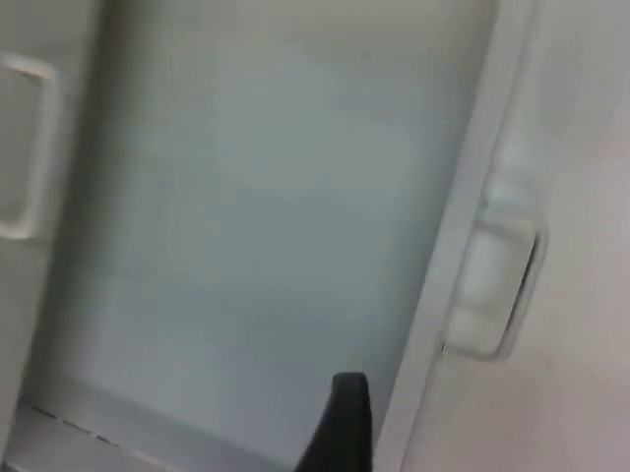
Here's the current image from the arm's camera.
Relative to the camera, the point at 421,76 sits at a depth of 30.9 centimeters.
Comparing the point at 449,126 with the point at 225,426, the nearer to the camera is the point at 449,126.
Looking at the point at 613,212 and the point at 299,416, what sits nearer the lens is the point at 613,212.
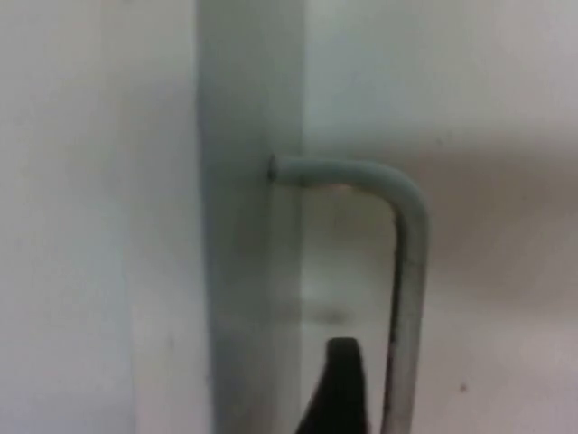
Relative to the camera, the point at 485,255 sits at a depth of 13.6 centimeters.
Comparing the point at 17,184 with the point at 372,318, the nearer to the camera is the point at 372,318.
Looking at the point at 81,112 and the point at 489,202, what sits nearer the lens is the point at 489,202.
